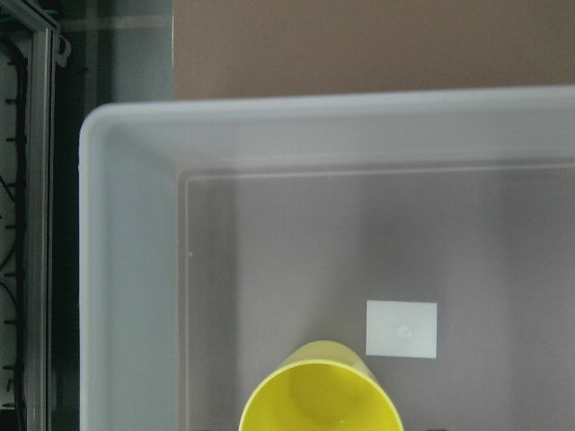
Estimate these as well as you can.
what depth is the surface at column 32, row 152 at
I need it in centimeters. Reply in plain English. The depth is 108.6 cm.
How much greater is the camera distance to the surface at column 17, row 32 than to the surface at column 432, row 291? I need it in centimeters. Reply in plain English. About 81.8 cm further away.
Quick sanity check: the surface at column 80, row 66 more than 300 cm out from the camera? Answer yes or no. No.
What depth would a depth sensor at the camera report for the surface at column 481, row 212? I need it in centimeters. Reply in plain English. I'd say 27.4 cm.
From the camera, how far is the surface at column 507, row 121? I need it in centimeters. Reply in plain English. Its depth is about 20.7 cm.
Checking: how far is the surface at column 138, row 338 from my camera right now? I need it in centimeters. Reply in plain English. Looks like 23.6 cm.
